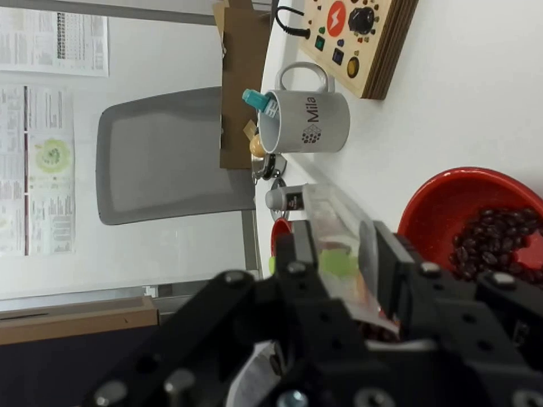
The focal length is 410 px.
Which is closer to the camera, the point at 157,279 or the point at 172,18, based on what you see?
the point at 157,279

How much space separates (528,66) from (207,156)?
0.94 m

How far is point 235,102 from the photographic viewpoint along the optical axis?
115.2 centimetres

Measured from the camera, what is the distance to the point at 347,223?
17.0 cm

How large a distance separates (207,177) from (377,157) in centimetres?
73.0

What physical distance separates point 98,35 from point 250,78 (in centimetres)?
169.4

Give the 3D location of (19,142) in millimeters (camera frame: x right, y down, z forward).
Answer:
(-1338, -326, 2166)

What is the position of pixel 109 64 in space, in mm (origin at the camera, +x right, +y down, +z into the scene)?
(-943, -812, 2388)

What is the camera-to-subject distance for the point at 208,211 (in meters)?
1.11

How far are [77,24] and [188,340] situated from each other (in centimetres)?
272.4

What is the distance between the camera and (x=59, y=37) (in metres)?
2.31

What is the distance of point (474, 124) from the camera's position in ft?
1.17

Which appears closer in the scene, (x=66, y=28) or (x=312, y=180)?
(x=312, y=180)

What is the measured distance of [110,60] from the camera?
2393mm

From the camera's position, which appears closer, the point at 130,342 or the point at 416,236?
the point at 416,236

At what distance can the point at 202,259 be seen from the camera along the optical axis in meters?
2.51

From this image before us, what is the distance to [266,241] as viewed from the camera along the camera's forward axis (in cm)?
89.2

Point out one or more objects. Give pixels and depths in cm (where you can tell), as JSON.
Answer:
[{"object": "jar", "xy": [327, 213]}, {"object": "red bowl", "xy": [432, 220], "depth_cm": 35.6}]
